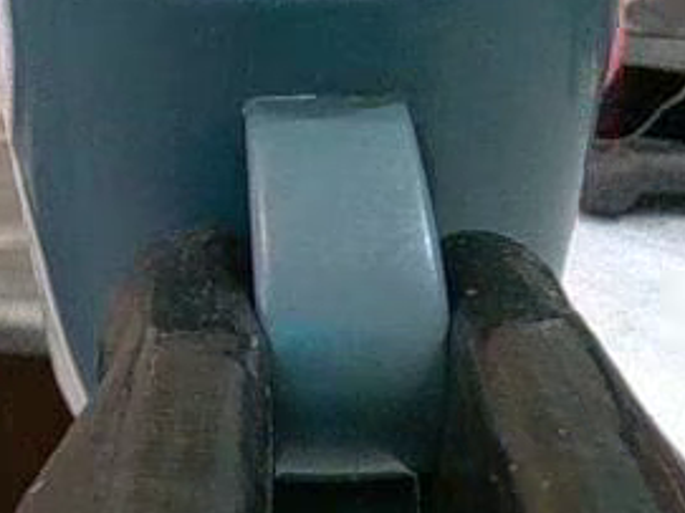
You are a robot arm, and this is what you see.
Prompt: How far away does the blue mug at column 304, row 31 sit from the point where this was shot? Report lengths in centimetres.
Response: 8.8

